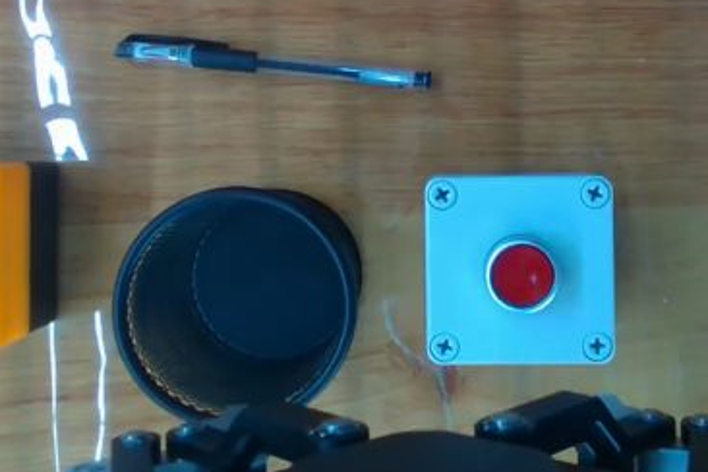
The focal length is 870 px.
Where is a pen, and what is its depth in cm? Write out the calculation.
Pixel: (146, 49)
Opposite edges: (119, 45), (429, 78)
Size in pixels = sqrt((429 - 119)^2 + (78 - 45)^2) = 312 px
Actual size ≈ 14.6 cm
Distance from the camera = focal length * actual size / size in pixels = 870 * 14.6 / 312 = 40.7 cm
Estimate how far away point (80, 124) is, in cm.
41.9
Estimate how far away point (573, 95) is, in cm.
42.4
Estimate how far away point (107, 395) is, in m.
0.42
